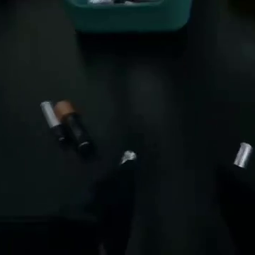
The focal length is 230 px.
The along-axis distance from the fingertips to the dark battery at [74, 127] works out to 7 cm.
In the photo, the dark battery at [74, 127] is found to the left of the gripper.
In the photo, the stray silver battery at [244, 155] is found to the right of the gripper.
Measured along the approach axis, the fingertips are short of the stray silver battery at [244, 155] by 5 cm.
